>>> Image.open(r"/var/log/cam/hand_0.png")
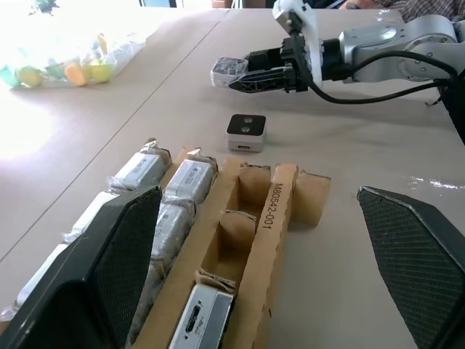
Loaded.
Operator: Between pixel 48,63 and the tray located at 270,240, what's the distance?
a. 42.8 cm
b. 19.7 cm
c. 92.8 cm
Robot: a. 42.8 cm
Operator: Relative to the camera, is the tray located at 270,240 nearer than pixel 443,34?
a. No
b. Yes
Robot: b. Yes
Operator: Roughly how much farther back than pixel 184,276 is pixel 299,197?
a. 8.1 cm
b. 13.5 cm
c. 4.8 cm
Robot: c. 4.8 cm
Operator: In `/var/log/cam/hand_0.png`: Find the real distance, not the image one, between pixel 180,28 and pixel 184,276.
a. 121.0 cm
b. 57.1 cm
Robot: b. 57.1 cm
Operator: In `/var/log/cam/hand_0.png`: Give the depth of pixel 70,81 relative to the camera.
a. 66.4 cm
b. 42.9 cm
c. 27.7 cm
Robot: b. 42.9 cm
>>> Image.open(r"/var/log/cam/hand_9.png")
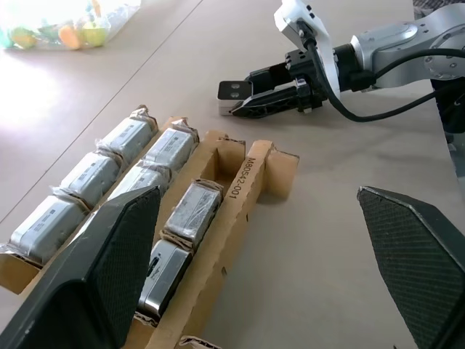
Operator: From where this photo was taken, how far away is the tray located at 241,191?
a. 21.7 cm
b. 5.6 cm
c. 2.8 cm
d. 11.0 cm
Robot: a. 21.7 cm
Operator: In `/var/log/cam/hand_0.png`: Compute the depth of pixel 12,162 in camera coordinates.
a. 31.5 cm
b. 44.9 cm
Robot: a. 31.5 cm
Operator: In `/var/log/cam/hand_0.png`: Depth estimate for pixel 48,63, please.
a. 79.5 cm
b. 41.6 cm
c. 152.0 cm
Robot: b. 41.6 cm
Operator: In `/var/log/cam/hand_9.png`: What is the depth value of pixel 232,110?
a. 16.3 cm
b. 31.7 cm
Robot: b. 31.7 cm
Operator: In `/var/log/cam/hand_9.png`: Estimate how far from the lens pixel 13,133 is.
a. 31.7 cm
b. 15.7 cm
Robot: a. 31.7 cm
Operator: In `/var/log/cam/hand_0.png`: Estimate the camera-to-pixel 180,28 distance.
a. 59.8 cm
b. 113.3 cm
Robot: a. 59.8 cm
